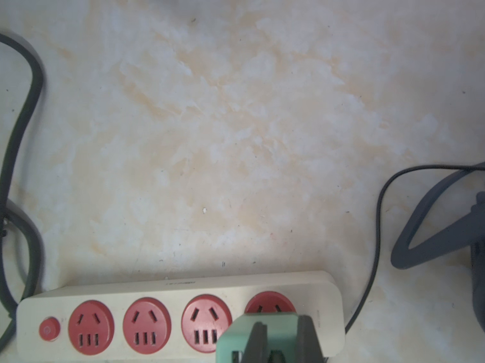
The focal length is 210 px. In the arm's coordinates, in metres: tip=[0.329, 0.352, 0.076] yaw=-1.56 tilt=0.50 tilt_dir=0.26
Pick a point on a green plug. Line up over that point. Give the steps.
Green plug: pixel (230, 344)
Spot straight below the gripper: (278, 293)
Error right in the image ≈ -0.015 m
Error up in the image ≈ -0.004 m
Image right, in the arm's axes = (cos(yaw), sin(yaw)) = (cos(-1.56), sin(-1.56)) = (0.011, -1.000)
Image up, in the arm's axes = (-sin(yaw), cos(yaw)) = (1.000, 0.011)
Move = error right · image right + error up · image up = -0.015 · (0.011, -1.000) + (-0.004) · (1.000, 0.011) = (-0.004, 0.015) m
New position = tip + move = (0.329, 0.352) + (-0.004, 0.015) = (0.325, 0.367) m
Distance to move = √((-0.004)² + 0.015²) = 0.016 m
Lined up before moving (within 0.02 m)? 0.016 < 0.02, so yes
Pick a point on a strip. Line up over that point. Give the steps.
Strip: pixel (177, 288)
Spot straight below the gripper: (278, 293)
Error right in the image ≈ -0.068 m
Error up in the image ≈ -0.002 m
Image right, in the arm's axes = (cos(yaw), sin(yaw)) = (cos(-1.56), sin(-1.56)) = (0.011, -1.000)
Image up, in the arm's axes = (-sin(yaw), cos(yaw)) = (1.000, 0.011)
Move = error right · image right + error up · image up = -0.068 · (0.011, -1.000) + (-0.002) · (1.000, 0.011) = (-0.003, 0.068) m
New position = tip + move = (0.329, 0.352) + (-0.003, 0.068) = (0.326, 0.420) m
Distance to move = √((-0.003)² + 0.068²) = 0.068 m
Lined up before moving (within 0.02 m)? 0.068 ≥ 0.02, so no
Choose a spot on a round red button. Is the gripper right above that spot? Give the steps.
Round red button: pixel (49, 329)
Spot straight below the gripper: (278, 293)
Error right in the image ≈ -0.161 m
Error up in the image ≈ -0.031 m
Image right, in the arm's axes = (cos(yaw), sin(yaw)) = (cos(-1.56), sin(-1.56)) = (0.011, -1.000)
Image up, in the arm's axes = (-sin(yaw), cos(yaw)) = (1.000, 0.011)
Move = error right · image right + error up · image up = -0.161 · (0.011, -1.000) + (-0.031) · (1.000, 0.011) = (-0.033, 0.161) m
New position = tip + move = (0.329, 0.352) + (-0.033, 0.161) = (0.296, 0.513) m
Distance to move = √((-0.033)² + 0.161²) = 0.164 m
Lined up (within 0.02 m)? 0.164 ≥ 0.02, so no
